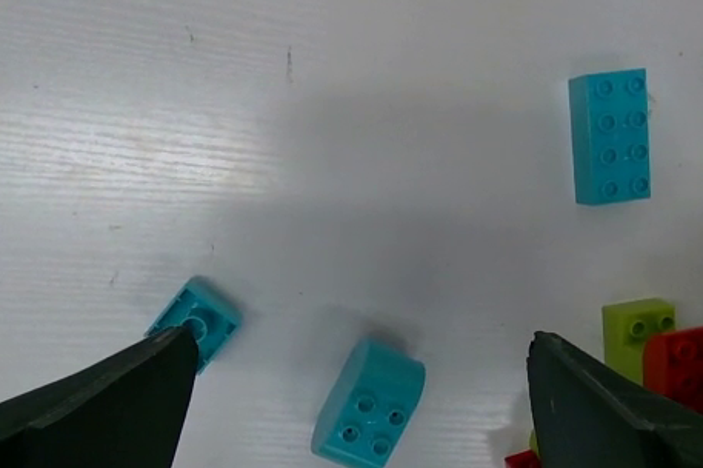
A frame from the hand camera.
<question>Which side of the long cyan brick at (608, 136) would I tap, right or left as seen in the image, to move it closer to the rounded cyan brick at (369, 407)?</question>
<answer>Right.</answer>
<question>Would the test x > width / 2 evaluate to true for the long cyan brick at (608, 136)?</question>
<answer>Yes.</answer>
